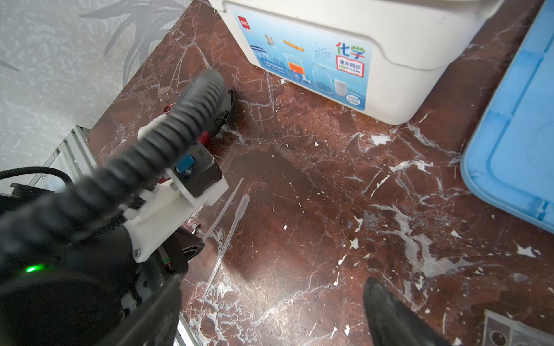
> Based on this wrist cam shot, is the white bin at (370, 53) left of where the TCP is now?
No
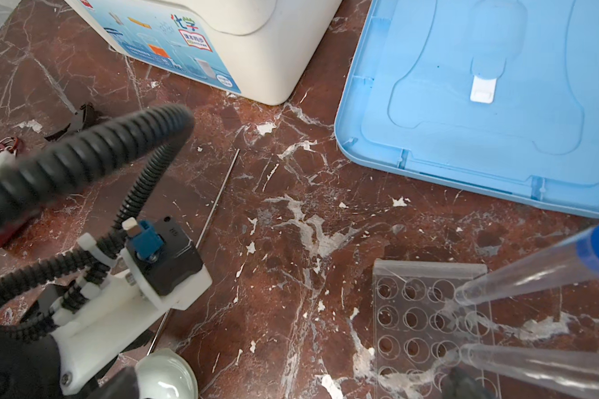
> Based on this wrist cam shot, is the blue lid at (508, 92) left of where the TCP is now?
No
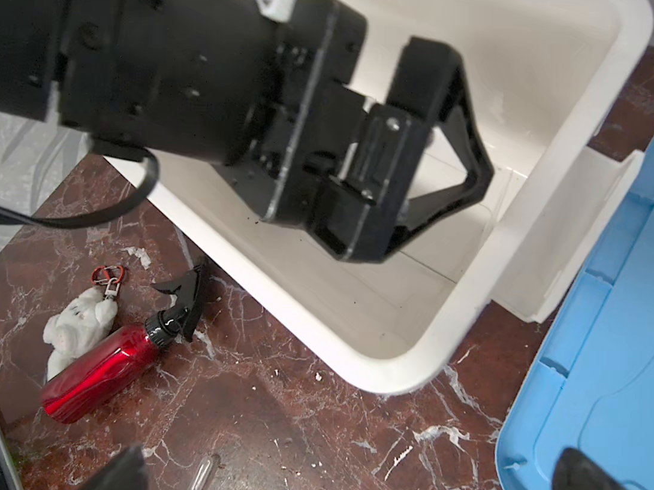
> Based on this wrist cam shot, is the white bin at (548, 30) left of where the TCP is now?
No
